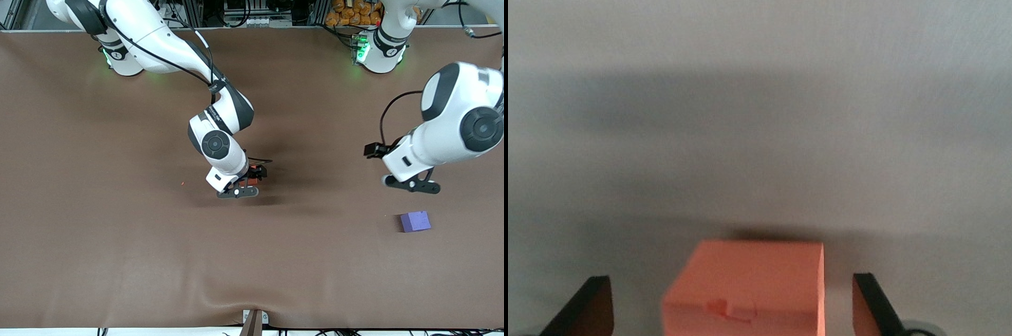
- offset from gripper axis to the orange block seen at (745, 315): right by 5 millimetres, then down by 1 millimetre
